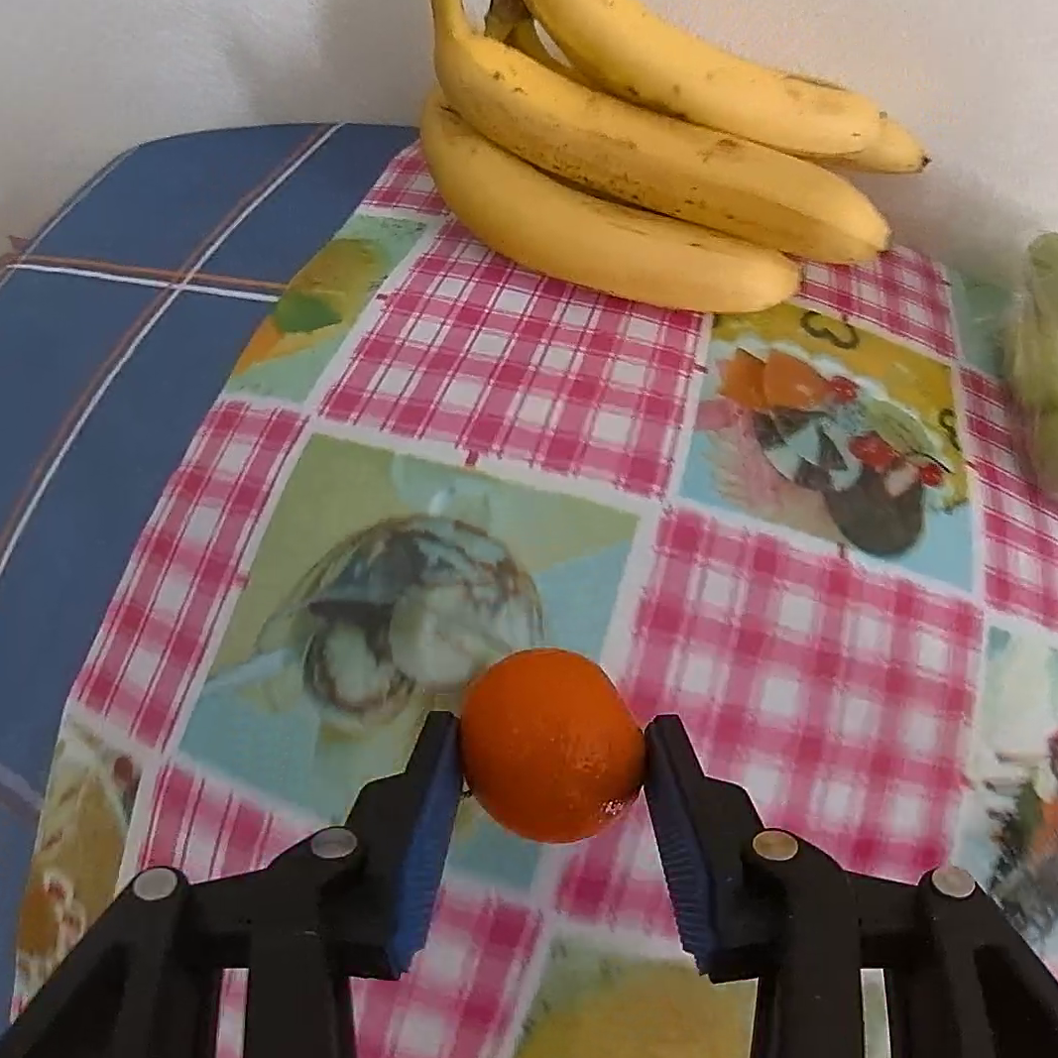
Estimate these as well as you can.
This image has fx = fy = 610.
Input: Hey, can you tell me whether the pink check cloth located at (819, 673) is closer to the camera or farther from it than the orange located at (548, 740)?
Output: farther
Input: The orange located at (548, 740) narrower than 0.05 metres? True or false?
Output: true
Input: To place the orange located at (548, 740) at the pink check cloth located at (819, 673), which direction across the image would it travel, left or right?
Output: right
